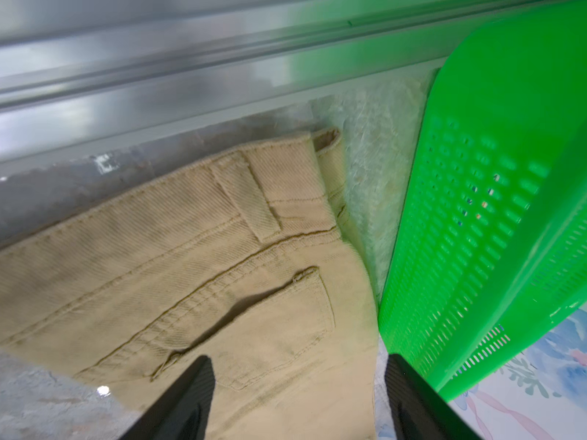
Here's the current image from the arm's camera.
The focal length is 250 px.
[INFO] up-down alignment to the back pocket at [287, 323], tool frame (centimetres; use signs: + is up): -8.2
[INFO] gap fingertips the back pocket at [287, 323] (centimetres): 12.5
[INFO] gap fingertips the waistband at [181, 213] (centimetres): 8.4
